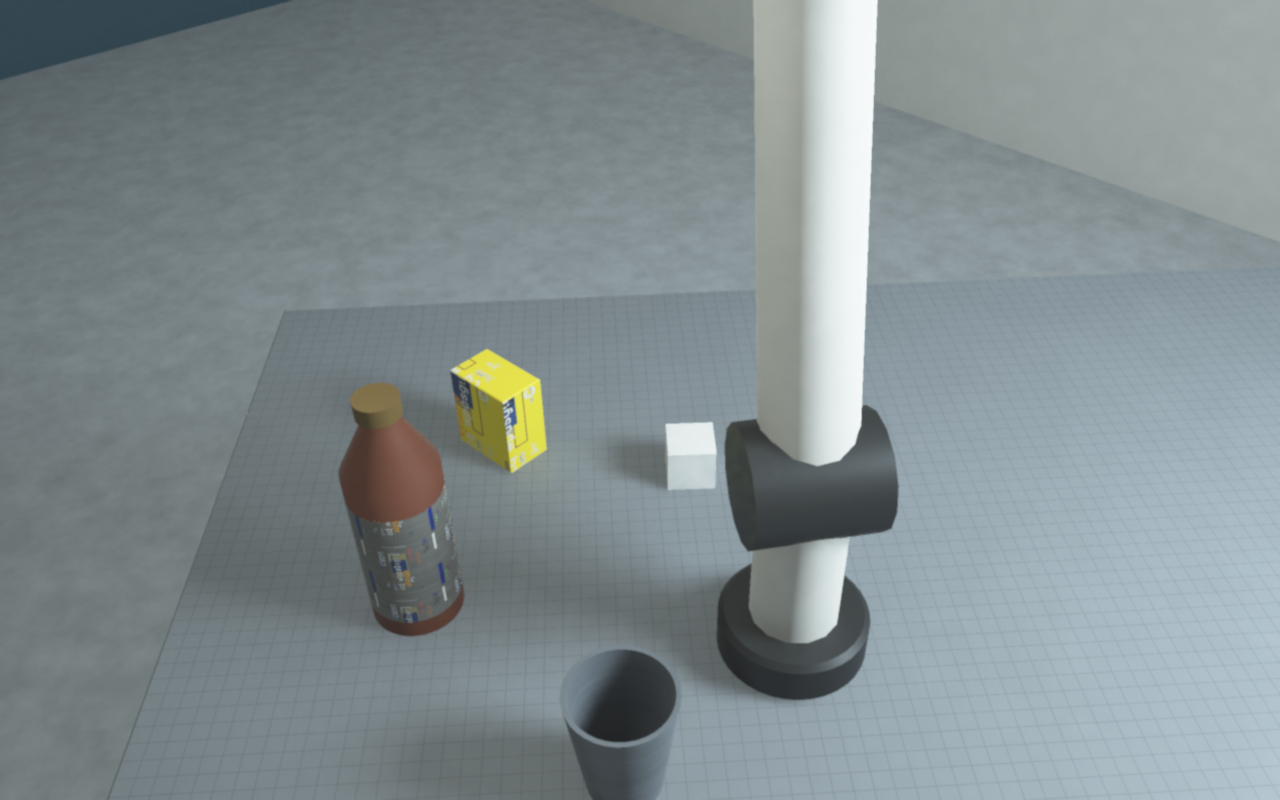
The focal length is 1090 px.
Given the box at x=499, y=410 and the bottle at x=400, y=517, return the one closer to the camera. Tell me briefly.

Closer: the bottle

Tell me the distance from the viewpoint to the block at x=690, y=456. (Unit: millimeters) Roughly is fine. Tell me briefly.

It's about 847mm away.

How far away from the viewer does the cup at x=621, y=712 sit (millimeters)? Roughly is fine. Tell me briefly.

Around 669mm.

the depth at the surface at x=247, y=339 (millimeters)? Roughly is fine. Tell me briefly.

Close to 2242mm.

